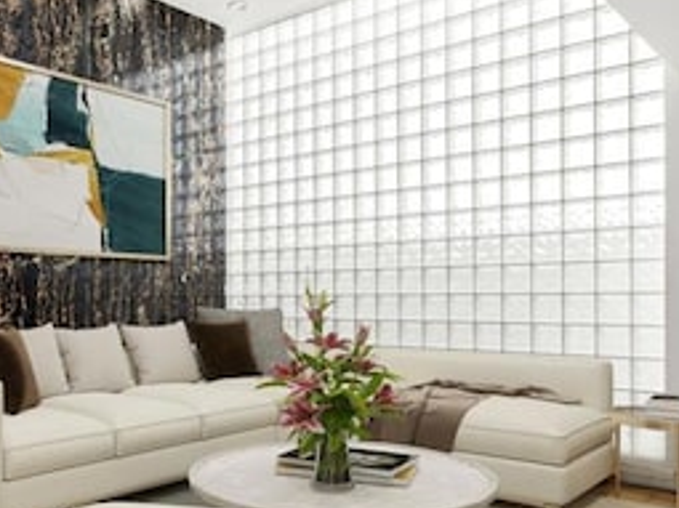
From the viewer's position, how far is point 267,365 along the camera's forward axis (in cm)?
473

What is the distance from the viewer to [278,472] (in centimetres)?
250

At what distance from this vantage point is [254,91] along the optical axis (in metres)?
5.95

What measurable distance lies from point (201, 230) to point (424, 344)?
1884mm

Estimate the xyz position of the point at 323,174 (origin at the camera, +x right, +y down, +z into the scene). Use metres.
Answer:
(-0.16, -0.59, 5.48)

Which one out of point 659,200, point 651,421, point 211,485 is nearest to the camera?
point 211,485

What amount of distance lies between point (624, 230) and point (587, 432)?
126cm

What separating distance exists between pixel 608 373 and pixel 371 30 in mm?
2836

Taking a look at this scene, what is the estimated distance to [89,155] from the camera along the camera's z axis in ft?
15.0

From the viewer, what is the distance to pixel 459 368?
4.40 meters

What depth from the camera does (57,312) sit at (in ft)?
14.3

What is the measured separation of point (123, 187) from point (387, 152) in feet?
6.06

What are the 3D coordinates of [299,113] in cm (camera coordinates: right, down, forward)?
(-35, -109, 567)

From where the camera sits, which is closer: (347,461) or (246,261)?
(347,461)

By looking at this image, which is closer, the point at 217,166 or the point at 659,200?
the point at 659,200

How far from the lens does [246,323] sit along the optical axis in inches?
189

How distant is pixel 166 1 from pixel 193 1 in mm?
192

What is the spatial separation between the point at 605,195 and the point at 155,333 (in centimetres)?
280

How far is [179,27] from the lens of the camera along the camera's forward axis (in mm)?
5357

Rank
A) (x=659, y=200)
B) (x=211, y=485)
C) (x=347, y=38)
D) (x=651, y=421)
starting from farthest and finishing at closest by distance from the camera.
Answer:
(x=347, y=38), (x=659, y=200), (x=651, y=421), (x=211, y=485)

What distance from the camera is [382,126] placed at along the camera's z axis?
5.22 meters

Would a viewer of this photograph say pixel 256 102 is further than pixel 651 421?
Yes

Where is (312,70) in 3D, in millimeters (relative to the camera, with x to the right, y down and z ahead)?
(-241, -1396, 5621)
